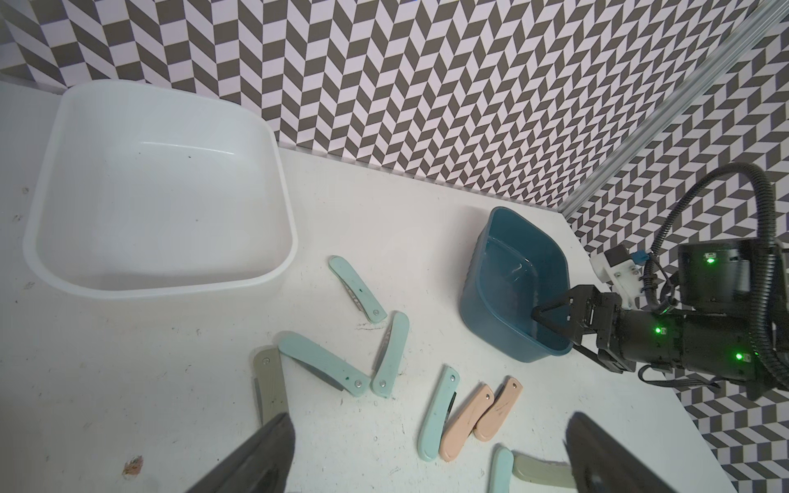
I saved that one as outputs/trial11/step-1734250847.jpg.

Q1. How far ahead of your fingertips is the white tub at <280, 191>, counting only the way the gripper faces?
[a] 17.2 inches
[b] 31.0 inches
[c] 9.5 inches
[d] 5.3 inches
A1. [c] 9.5 inches

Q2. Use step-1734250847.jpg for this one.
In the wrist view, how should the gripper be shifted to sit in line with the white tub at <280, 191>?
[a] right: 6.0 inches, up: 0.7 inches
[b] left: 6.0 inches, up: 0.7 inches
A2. [b] left: 6.0 inches, up: 0.7 inches

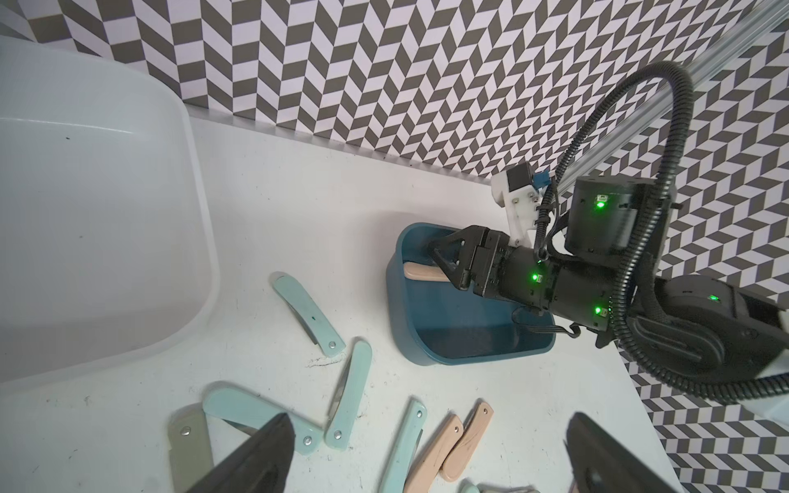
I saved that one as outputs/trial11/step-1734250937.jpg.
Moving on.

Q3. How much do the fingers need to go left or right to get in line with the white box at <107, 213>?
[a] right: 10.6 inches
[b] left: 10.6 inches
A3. [b] left: 10.6 inches

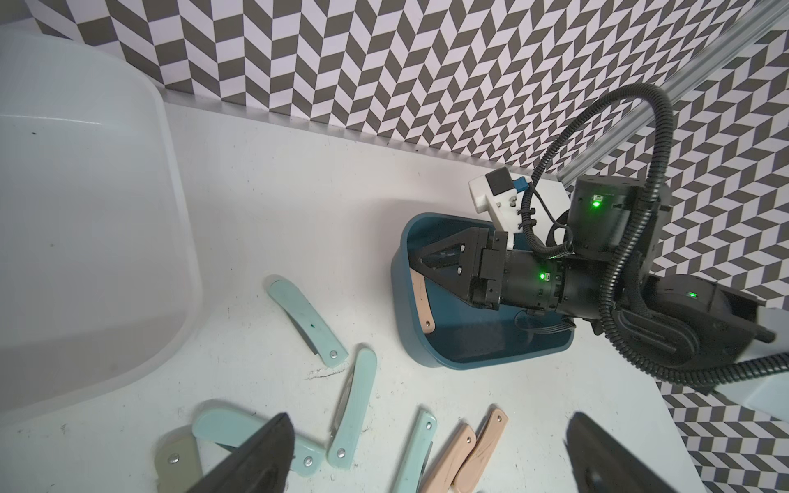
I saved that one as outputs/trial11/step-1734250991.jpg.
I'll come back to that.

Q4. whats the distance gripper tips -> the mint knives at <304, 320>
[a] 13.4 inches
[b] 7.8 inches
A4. [b] 7.8 inches

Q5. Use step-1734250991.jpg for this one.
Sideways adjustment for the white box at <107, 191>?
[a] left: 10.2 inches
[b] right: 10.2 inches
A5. [a] left: 10.2 inches

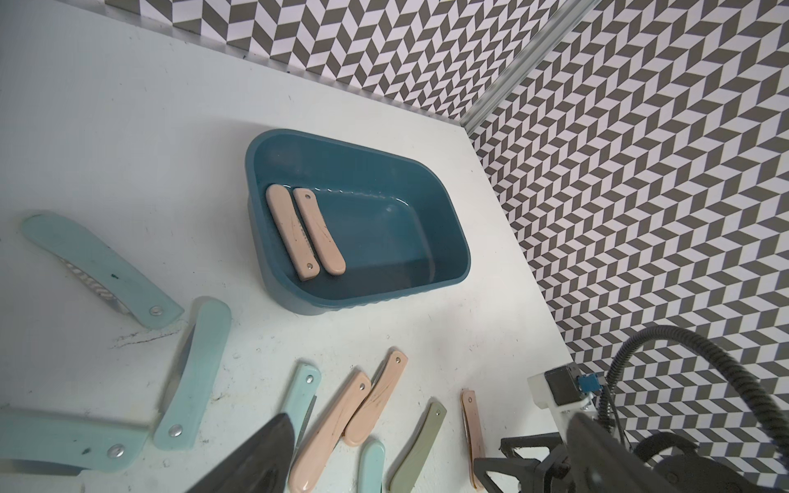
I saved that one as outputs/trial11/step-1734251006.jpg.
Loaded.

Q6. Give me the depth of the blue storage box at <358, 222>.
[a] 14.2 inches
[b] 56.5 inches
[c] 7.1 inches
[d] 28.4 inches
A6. [a] 14.2 inches

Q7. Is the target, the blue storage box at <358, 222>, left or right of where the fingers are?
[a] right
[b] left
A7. [b] left

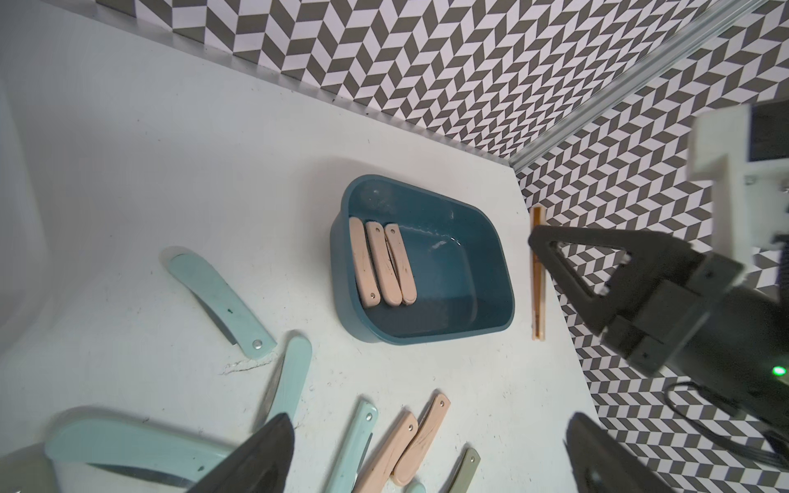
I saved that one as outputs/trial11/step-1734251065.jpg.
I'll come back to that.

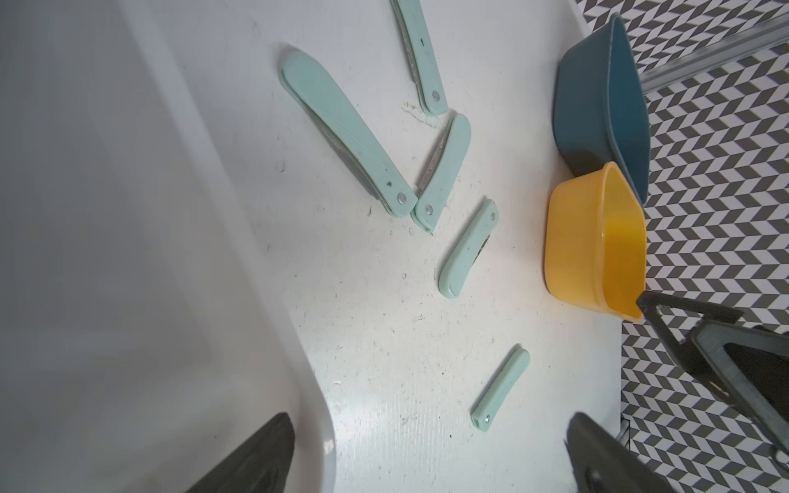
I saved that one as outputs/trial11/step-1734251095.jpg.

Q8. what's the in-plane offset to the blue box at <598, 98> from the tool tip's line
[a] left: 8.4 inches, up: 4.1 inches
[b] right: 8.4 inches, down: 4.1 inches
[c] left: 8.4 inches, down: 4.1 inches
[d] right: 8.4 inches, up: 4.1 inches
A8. [d] right: 8.4 inches, up: 4.1 inches

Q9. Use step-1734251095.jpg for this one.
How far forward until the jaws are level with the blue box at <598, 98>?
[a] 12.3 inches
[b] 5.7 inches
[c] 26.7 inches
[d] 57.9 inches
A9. [a] 12.3 inches

